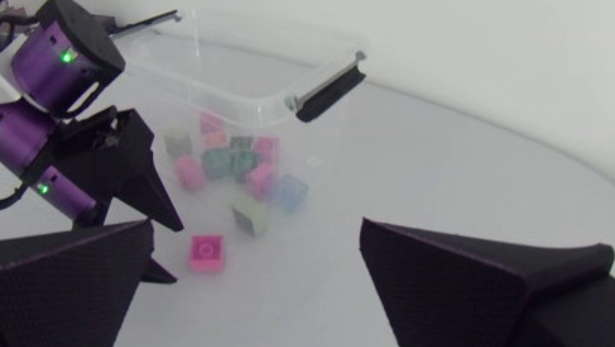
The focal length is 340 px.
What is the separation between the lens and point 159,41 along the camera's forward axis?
402mm

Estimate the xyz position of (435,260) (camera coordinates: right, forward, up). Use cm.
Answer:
(2.8, 7.0, -1.9)

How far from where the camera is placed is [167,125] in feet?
0.986

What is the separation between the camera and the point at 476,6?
464mm

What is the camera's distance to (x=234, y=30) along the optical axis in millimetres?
397

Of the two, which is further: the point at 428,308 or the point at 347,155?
the point at 347,155

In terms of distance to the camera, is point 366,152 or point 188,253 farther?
point 366,152

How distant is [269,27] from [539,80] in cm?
45.7

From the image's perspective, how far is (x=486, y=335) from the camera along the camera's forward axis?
2.06 inches

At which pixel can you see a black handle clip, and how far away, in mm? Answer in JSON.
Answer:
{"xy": [327, 90], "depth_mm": 265}

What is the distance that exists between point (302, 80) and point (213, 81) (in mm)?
250

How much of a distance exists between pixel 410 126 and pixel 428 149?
0.194 ft

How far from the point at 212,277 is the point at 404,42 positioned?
50.0 centimetres

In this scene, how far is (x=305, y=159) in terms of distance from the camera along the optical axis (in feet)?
1.099

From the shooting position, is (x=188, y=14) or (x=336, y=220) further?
(x=188, y=14)

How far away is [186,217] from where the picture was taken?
37.1cm

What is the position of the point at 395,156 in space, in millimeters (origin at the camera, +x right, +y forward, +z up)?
(124, 472, 22)

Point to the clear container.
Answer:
[246,60]

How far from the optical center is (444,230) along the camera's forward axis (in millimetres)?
372
